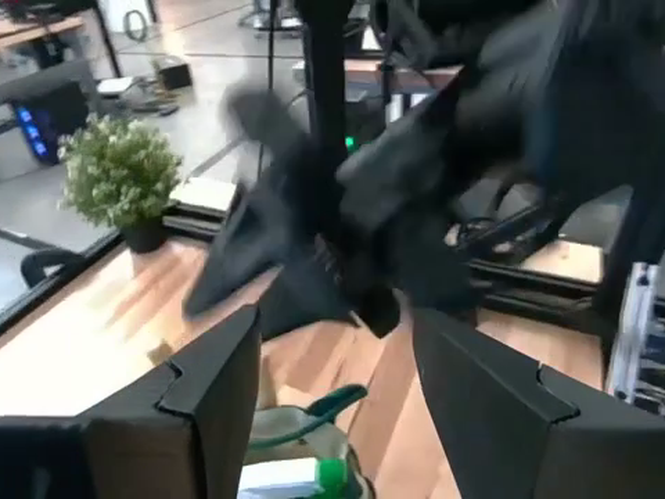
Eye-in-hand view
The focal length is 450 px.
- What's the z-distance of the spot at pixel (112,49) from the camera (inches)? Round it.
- Roughly 149 in
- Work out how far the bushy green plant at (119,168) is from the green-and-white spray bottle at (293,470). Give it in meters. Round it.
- Roughly 0.51 m
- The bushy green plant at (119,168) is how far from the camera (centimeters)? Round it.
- Roughly 61 cm
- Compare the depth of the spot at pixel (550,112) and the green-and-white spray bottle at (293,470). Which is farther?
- The green-and-white spray bottle at (293,470)
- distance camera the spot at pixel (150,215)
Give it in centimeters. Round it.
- Roughly 64 cm
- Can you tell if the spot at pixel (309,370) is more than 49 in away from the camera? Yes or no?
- No
